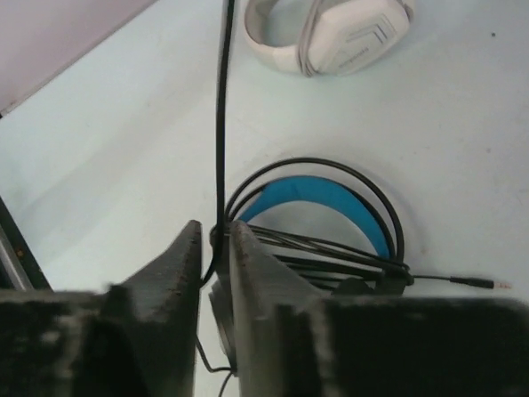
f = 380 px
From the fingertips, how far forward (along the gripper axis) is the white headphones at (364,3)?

Something like 32.0 cm.

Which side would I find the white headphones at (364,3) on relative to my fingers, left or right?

Going by the photo, right.

